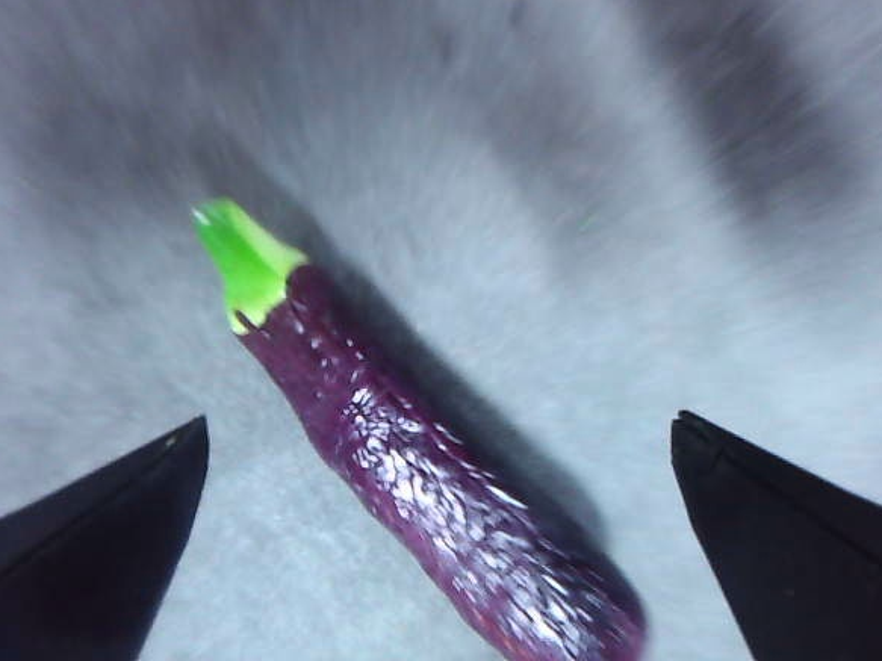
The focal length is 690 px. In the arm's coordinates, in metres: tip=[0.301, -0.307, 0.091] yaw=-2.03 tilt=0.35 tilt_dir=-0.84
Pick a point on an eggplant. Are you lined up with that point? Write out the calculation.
Eggplant: pixel (513, 569)
Going straight down, the gripper lands at: (414, 386)
Error right in the picture ≈ 0.026 m
Error up in the picture ≈ -0.050 m
Picture right, in the arm's axes = (cos(yaw), sin(yaw)) = (cos(-2.03), sin(-2.03)) = (-0.443, -0.896)
Picture up, in the arm's axes = (-sin(yaw), cos(yaw)) = (0.896, -0.443)
Move = error right × picture right + error up × picture up = 0.026 × (-0.443, -0.896) + (-0.050) × (0.896, -0.443) = (-0.056, -0.001) m
Goal = tip + move = (0.301, -0.307) + (-0.056, -0.001) = (0.245, -0.308) m
Length of the move = √((-0.056)² + (-0.001)²) = 0.056 m
Lined up (within 0.02 m)? 0.056 ≥ 0.02, so no
